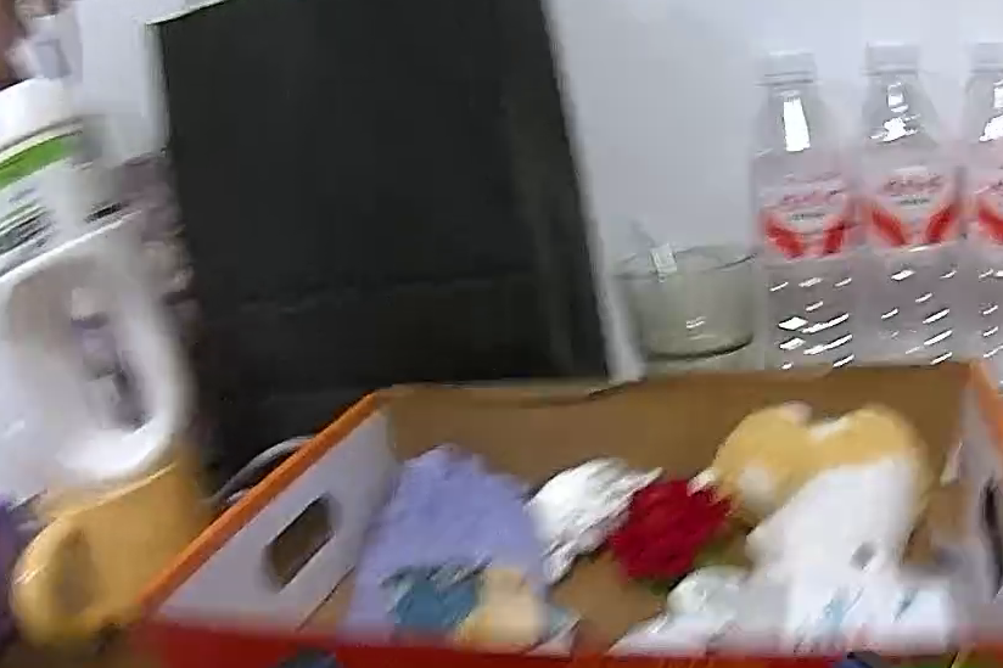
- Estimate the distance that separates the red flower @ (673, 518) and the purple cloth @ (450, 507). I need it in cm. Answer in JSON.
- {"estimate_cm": 11.9}
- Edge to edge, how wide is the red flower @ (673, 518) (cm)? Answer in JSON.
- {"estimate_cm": 4.9}
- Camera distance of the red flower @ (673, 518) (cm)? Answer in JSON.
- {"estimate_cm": 39.3}
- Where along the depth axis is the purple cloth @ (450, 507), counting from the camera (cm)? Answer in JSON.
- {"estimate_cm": 44.7}
